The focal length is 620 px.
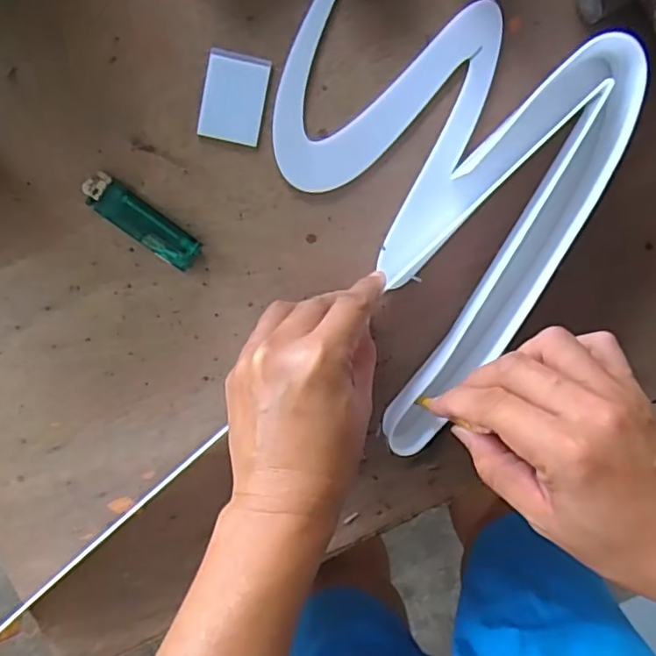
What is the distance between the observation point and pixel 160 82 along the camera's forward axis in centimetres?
39.3

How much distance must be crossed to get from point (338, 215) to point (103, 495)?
0.828 feet

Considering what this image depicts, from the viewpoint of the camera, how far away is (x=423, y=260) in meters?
0.412

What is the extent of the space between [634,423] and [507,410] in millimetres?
58

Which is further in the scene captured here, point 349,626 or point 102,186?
point 349,626

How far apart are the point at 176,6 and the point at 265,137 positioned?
96 millimetres

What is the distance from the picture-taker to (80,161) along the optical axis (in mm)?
393

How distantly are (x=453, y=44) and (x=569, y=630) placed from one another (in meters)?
0.468

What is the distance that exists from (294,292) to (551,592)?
1.261 feet

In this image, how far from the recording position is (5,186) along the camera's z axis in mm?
394

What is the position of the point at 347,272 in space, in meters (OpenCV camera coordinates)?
(0.013, -0.037, 0.414)

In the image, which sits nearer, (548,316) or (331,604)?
(548,316)

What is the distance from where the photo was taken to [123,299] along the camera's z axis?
408 millimetres

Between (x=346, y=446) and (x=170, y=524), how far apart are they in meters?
0.168

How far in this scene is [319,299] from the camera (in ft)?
1.203

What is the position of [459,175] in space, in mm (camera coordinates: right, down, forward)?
(86, -100, 403)

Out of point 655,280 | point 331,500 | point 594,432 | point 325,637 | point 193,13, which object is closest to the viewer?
point 594,432

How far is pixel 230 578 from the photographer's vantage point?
296mm

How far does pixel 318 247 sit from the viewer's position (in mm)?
411

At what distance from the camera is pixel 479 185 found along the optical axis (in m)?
0.403

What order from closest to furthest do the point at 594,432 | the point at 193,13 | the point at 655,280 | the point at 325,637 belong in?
1. the point at 594,432
2. the point at 193,13
3. the point at 655,280
4. the point at 325,637

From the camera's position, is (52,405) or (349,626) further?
(349,626)

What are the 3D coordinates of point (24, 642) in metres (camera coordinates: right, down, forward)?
(-0.224, 0.231, 0.453)
